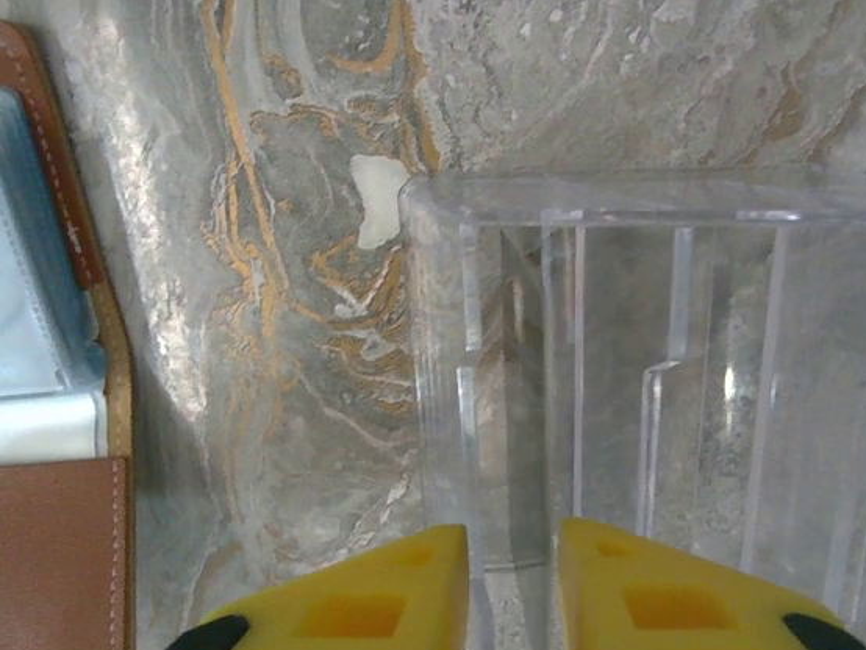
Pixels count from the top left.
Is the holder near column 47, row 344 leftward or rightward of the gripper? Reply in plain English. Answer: To line up with the holder near column 47, row 344, the gripper must shift left.
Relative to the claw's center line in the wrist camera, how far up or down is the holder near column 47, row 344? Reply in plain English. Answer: In the wrist view, the vertical jog that puts the tool tip in line with the holder near column 47, row 344 is 8 mm up.
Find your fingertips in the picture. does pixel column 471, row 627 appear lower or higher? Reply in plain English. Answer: In the picture, pixel column 471, row 627 appears lower than the fingertips.
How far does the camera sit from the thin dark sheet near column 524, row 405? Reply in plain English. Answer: The thin dark sheet near column 524, row 405 has a depth from the camera of 155 mm.
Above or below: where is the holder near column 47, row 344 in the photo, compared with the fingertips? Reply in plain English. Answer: The holder near column 47, row 344 appears above the fingertips in the photo.
